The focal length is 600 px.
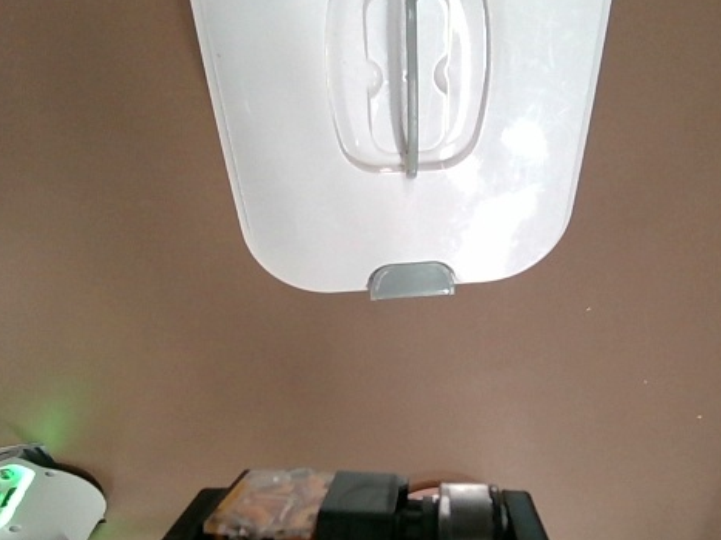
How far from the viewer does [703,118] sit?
54.6cm

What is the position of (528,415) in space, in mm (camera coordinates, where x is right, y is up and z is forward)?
(228, -197, 785)

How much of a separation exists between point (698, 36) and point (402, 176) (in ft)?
1.02

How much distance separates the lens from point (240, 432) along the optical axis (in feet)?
2.56

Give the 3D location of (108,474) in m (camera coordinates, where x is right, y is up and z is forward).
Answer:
(-0.340, -0.278, 0.816)

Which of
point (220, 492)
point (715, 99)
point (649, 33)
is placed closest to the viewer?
point (220, 492)

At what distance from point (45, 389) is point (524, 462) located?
63.8cm

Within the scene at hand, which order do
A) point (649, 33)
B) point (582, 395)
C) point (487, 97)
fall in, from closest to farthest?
point (487, 97) < point (649, 33) < point (582, 395)

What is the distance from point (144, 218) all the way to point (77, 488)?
0.43m

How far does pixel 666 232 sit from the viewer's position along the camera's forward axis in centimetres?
62.1

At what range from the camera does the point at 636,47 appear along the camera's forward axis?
508mm

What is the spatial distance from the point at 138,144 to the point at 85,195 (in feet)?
0.25

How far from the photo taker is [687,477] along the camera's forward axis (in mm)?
891

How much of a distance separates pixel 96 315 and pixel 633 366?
25.30 inches

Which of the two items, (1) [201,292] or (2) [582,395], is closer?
(1) [201,292]

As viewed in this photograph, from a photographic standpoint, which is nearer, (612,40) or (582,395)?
(612,40)

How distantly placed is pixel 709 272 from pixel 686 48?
268mm

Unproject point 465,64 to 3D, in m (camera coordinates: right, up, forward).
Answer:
(0.064, 0.123, 0.364)

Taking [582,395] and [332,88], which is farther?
[582,395]

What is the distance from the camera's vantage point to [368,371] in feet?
2.37

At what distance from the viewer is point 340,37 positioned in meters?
0.35

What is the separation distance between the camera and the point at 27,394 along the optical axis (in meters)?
0.72

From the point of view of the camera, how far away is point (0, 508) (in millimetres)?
761
